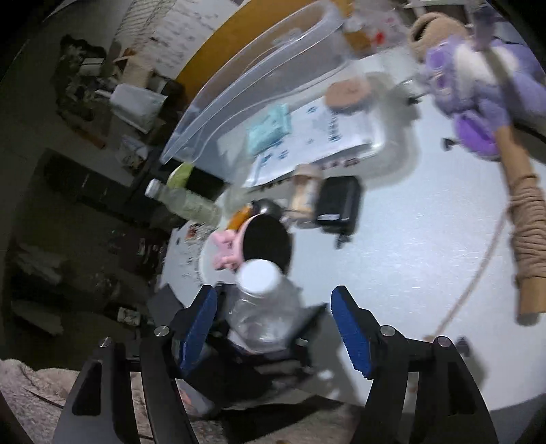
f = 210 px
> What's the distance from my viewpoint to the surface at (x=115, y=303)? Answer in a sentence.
It's 64.0 inches away.
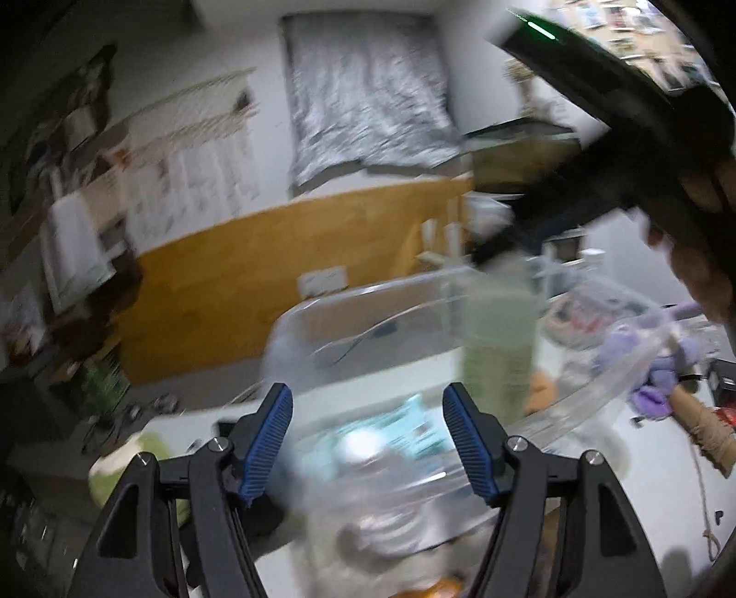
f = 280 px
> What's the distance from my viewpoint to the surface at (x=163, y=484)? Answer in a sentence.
It's 2.2 inches away.
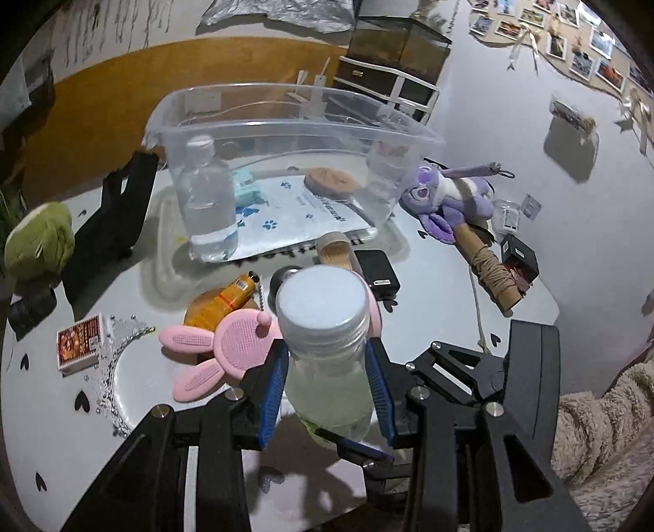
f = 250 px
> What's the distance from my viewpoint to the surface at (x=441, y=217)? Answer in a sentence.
It's 19.9 inches away.
